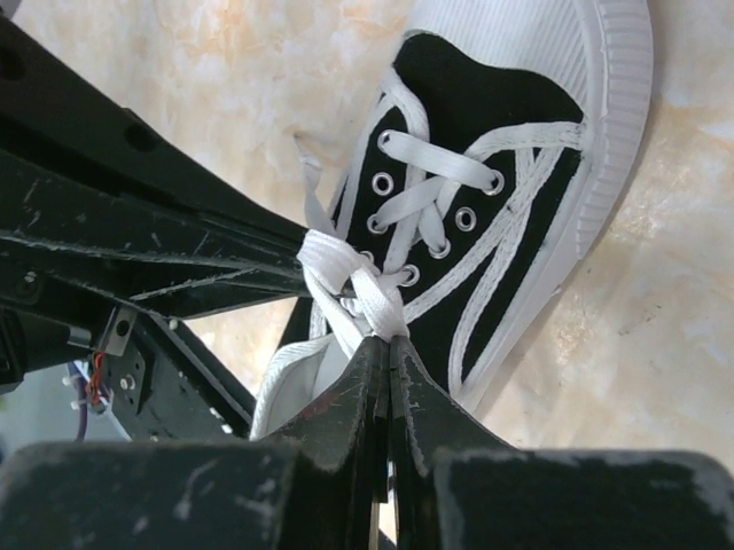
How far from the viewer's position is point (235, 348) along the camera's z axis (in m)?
0.352

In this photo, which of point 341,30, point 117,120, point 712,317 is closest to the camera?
point 117,120

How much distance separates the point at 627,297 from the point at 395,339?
0.102 m

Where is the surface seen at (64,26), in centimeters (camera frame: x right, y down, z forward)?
(-25.4, -20.9, 43.4)

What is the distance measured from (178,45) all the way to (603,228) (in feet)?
0.972

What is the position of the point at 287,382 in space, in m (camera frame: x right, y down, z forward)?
(-0.032, 0.043, 0.201)

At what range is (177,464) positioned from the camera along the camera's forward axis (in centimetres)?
3.4

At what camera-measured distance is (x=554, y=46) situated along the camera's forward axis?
14.7cm

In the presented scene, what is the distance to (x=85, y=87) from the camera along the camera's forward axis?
0.133 m

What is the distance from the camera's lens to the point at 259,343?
333 millimetres

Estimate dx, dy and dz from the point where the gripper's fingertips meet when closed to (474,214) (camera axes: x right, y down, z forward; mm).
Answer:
(31, -42, 21)

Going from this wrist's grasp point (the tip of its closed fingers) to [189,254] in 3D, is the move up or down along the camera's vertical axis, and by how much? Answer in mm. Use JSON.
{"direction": "up", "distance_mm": 27}

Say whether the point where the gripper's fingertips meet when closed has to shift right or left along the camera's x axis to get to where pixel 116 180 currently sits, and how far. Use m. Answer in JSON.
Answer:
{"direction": "left", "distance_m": 0.074}

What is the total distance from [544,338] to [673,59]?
0.114 metres

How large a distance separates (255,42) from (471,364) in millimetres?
223

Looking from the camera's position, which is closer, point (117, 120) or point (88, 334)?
point (117, 120)

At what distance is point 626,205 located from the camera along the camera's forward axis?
17.7 cm

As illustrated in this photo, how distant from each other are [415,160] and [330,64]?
0.114 meters

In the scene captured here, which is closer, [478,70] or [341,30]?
[478,70]

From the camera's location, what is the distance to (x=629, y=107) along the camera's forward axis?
0.152 meters

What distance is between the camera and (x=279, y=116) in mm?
286

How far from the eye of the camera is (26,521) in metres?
0.032

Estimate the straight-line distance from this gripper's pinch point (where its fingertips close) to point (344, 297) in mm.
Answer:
22

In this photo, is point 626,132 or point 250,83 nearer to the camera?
point 626,132

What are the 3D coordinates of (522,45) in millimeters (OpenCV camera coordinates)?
(49, -73, 153)

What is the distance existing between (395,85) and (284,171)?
12.5cm

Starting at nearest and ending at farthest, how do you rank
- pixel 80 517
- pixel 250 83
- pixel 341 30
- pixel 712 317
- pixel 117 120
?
pixel 80 517, pixel 117 120, pixel 712 317, pixel 341 30, pixel 250 83
